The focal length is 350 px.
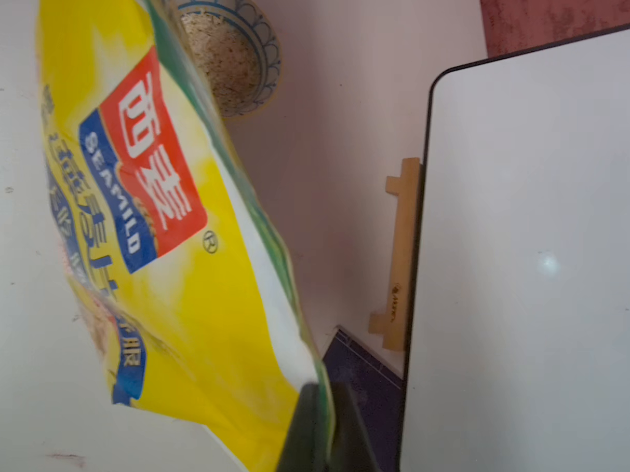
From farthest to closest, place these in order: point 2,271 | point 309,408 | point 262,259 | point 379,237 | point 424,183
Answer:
1. point 379,237
2. point 424,183
3. point 2,271
4. point 262,259
5. point 309,408

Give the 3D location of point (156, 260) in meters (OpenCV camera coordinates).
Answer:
(-0.063, 0.008, 0.141)

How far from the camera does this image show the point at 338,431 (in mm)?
80

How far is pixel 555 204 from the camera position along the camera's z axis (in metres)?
0.303

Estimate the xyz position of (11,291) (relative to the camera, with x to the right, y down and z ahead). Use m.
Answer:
(-0.231, 0.038, 0.275)

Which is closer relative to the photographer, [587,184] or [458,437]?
[587,184]

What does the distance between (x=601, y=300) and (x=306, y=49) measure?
1.189 ft

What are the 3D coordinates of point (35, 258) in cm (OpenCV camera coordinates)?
(-22.0, 1.5, 28.2)

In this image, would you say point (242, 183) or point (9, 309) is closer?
point (242, 183)

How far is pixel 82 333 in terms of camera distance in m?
0.292

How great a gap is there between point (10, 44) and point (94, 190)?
227 millimetres

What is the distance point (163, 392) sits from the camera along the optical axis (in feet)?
0.615

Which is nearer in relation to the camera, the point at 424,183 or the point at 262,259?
the point at 262,259

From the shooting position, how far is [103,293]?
185 mm

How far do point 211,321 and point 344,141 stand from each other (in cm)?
31.8

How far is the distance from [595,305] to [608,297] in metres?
0.010

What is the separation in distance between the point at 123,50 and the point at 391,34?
41.3 cm

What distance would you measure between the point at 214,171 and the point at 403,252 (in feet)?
0.944

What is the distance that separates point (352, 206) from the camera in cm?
40.6

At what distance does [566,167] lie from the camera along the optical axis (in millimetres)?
302

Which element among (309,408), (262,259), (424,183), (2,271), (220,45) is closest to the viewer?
(309,408)

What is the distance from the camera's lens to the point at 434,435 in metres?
0.335

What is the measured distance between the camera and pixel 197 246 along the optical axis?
4.85 inches
